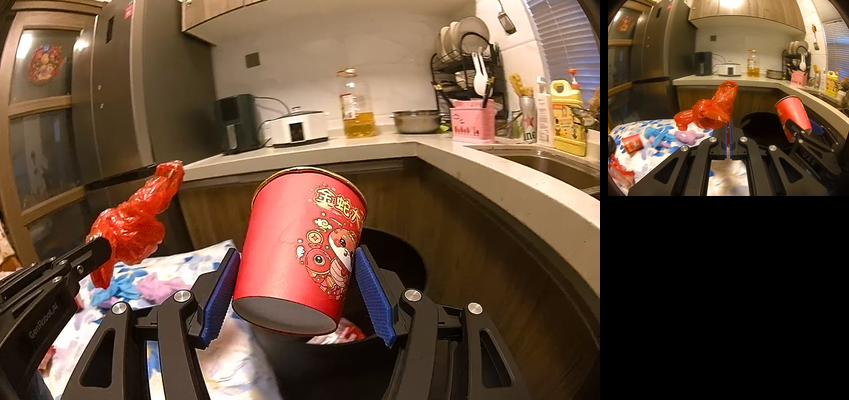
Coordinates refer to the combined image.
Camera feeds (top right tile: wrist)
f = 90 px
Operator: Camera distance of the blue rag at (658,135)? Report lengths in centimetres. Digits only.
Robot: 24.3
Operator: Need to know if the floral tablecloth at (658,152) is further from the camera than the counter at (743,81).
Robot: No
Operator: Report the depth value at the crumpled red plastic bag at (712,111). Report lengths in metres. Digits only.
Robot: 0.146
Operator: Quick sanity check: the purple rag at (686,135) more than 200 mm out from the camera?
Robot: Yes
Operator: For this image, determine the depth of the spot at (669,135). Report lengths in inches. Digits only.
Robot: 11.5
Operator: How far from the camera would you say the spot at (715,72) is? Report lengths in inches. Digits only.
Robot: 48.1
